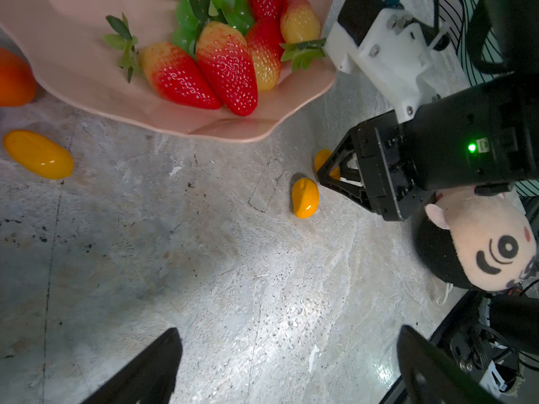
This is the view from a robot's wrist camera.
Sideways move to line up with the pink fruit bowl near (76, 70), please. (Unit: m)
0.132 left
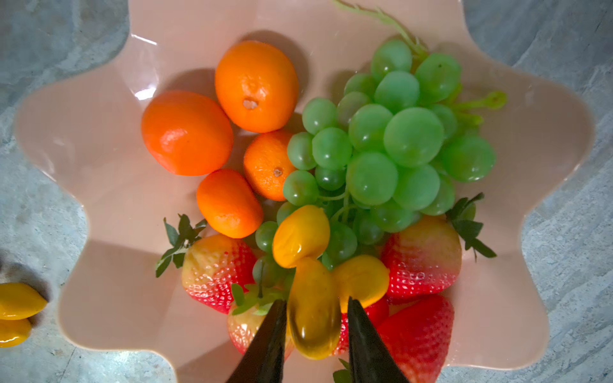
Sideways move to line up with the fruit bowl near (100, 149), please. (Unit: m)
0.110 left
